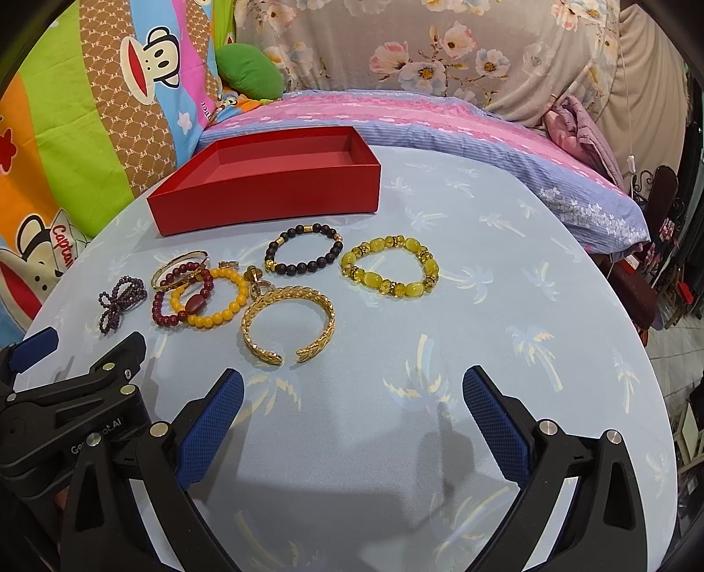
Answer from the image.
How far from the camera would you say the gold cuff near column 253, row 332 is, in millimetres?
roughly 164 mm

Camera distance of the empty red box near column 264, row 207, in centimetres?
roughly 24.2 cm

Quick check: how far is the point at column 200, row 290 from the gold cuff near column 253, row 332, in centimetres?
roughly 5.6 cm

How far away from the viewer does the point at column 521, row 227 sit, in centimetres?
roughly 26.4 cm

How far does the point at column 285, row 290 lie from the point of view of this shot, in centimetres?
roughly 18.4 cm

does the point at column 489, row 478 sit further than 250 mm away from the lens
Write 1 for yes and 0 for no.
0

